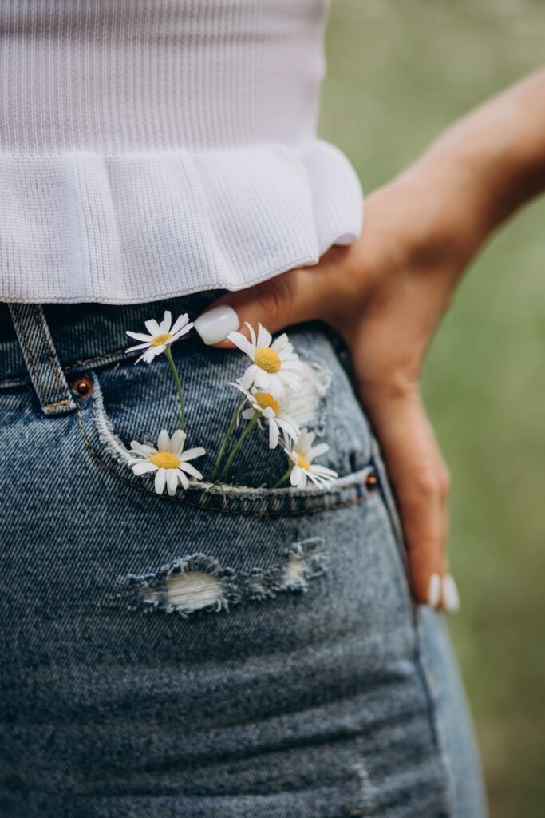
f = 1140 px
### How much distance lies between the belt loop at (41, 359) and the spot at pixel (287, 124), point to point?
Somewhere around 16.5 cm.

### Is it the spot at pixel (408, 363) or the spot at pixel (317, 531) that's farther from the camera?
The spot at pixel (408, 363) is farther.

### Depth to the belt loop, please.
The belt loop sits about 46.9 cm away.

### How far from the camera would you say the spot at pixel (287, 124) is?
53.2 cm or so.

### What's the range from the camera to the spot at pixel (271, 237)?
It's about 48.6 cm away.

### Straight-line distance, the spot at pixel (271, 237) to the spot at pixel (408, 363)?
Somewhere around 13.1 cm.

